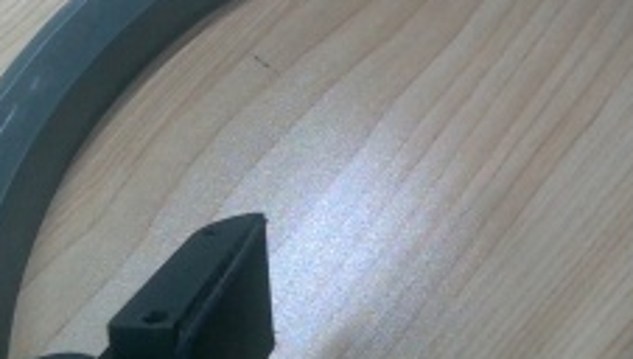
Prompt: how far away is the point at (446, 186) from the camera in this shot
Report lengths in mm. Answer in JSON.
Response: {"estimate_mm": 155}

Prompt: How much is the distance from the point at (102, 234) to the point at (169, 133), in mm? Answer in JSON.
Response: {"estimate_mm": 31}

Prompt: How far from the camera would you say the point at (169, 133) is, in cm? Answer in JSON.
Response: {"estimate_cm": 17}

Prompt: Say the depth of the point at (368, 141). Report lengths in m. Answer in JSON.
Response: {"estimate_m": 0.16}

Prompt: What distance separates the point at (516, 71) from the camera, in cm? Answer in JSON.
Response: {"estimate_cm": 17}

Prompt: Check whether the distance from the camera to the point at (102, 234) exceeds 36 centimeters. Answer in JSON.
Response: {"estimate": false}

